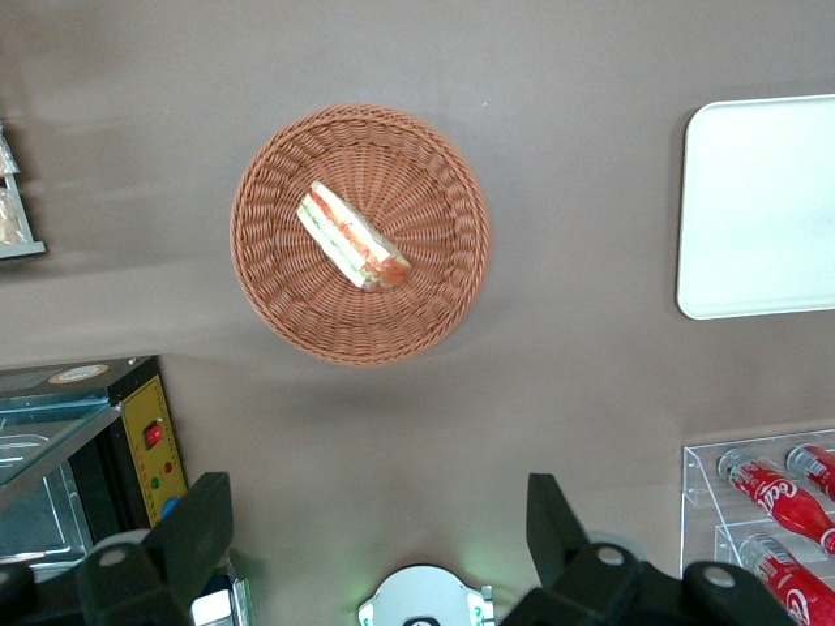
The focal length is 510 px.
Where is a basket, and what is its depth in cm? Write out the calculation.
Position in the image: (381, 157)
Opposite edges: (360, 104), (360, 364)
Size in pixels = 364 - 104 = 260 px
Physical size ≈ 29.0 cm
Depth = focal length × physical size / size in pixels = 510 × 29.0 / 260 = 56.9 cm
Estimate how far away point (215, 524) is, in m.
0.138
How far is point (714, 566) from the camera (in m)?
0.098
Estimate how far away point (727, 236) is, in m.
0.636
